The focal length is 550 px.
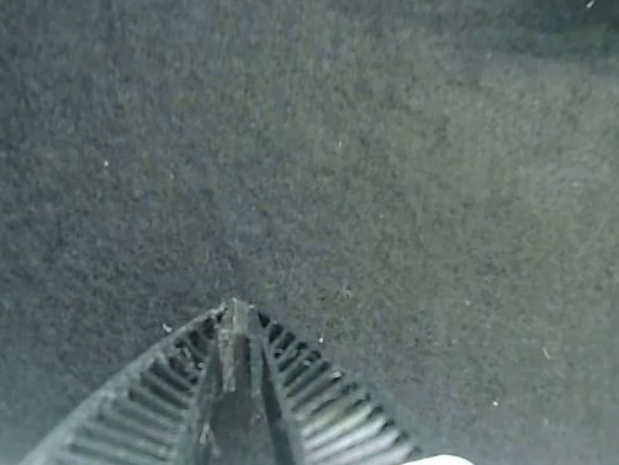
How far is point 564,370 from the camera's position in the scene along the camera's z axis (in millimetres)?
139

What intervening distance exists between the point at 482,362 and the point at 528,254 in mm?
29

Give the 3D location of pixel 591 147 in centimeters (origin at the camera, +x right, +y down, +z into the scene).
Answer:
(7.3, -2.2, 14.7)

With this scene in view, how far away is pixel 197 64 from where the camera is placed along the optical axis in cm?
13.7

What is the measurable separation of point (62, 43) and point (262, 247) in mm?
70

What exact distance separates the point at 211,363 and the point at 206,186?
46 mm

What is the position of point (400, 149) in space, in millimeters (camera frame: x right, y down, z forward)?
(23, -21, 141)

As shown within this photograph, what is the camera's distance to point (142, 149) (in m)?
0.133

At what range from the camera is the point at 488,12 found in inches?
5.84

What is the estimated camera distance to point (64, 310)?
0.127 meters

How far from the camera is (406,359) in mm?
135

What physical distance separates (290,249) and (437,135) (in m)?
0.048

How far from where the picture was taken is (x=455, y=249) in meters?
0.139

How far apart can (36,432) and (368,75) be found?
0.371 feet

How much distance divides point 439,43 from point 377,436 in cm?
10.2

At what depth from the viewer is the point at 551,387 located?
13.8 centimetres

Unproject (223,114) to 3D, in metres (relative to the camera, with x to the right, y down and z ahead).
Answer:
(-0.021, -0.029, 0.137)

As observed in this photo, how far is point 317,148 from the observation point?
0.138 m
